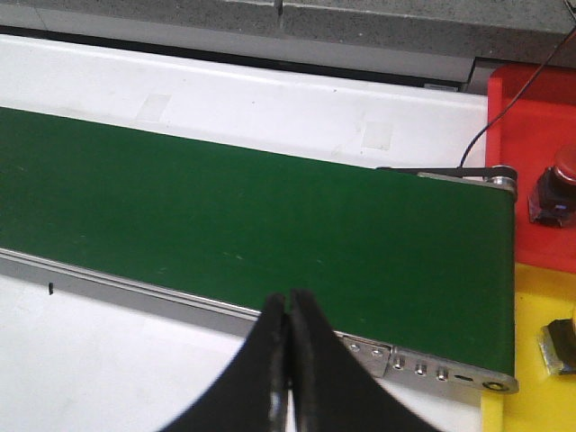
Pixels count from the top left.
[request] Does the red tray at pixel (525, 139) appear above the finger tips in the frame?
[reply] Yes.
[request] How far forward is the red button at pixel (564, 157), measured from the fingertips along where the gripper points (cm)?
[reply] 25.5cm.
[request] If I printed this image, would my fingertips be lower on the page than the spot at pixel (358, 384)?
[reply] No.
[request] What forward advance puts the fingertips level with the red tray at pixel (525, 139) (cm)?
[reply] 37.1cm.
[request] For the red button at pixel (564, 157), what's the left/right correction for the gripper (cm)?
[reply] Right 22.1cm.
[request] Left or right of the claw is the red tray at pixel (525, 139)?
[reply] Right.
